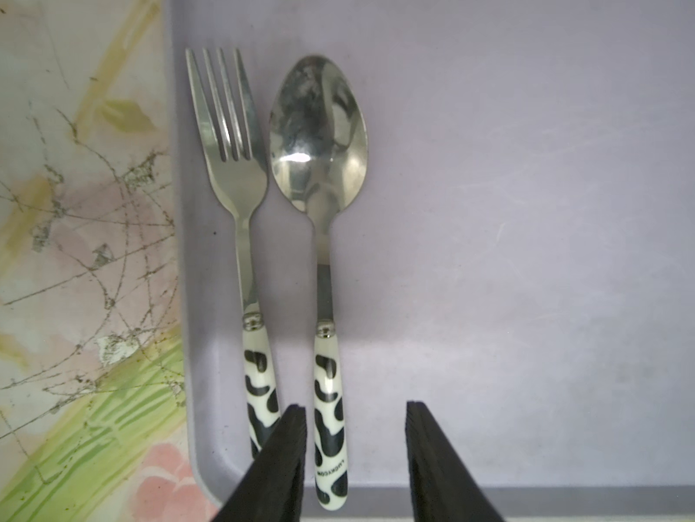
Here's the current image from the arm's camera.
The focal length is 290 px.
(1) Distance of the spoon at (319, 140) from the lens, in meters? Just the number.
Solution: 0.113
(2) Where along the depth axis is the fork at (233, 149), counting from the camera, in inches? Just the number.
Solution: 4.7
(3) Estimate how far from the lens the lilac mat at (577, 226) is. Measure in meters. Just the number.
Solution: 0.131
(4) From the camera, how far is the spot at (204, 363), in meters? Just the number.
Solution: 0.139
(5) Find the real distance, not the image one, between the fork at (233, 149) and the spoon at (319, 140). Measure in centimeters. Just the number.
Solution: 3.5
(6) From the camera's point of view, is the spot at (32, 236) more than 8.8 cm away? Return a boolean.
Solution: true
